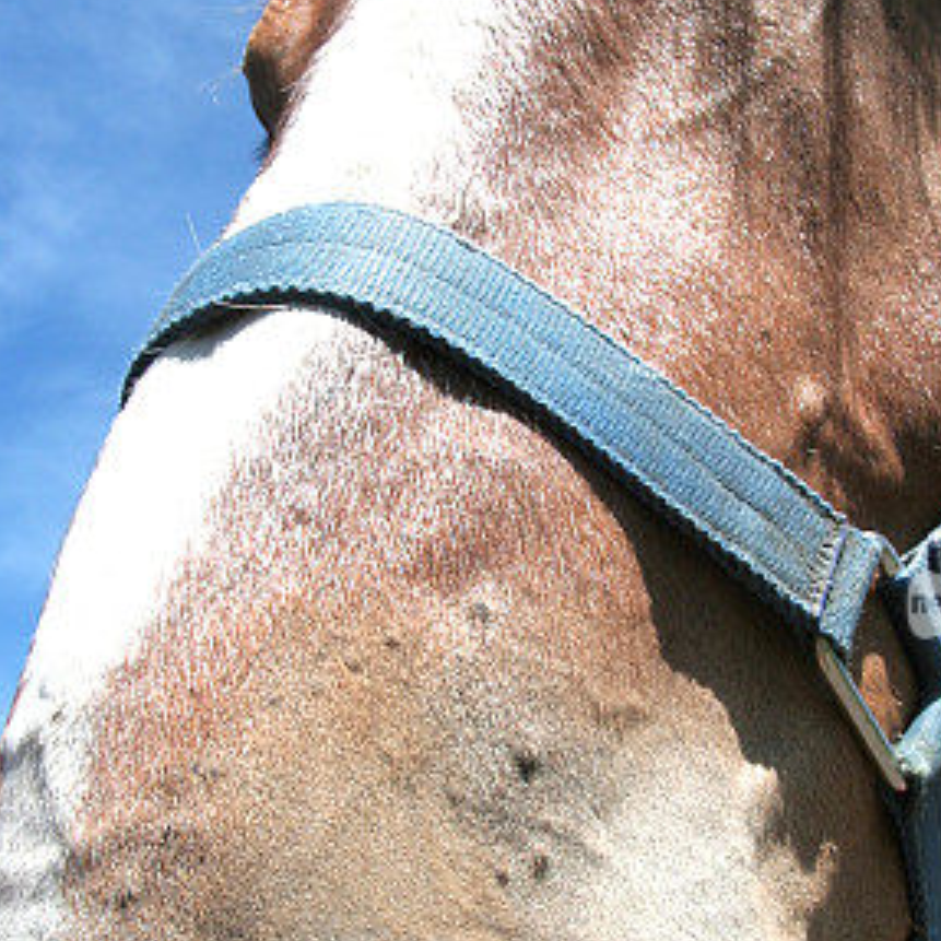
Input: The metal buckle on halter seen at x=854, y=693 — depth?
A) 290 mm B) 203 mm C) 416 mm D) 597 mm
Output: D) 597 mm
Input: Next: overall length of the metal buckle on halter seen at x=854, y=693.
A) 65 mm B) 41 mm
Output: A) 65 mm
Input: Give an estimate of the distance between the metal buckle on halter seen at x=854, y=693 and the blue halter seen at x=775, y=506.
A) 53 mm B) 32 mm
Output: A) 53 mm
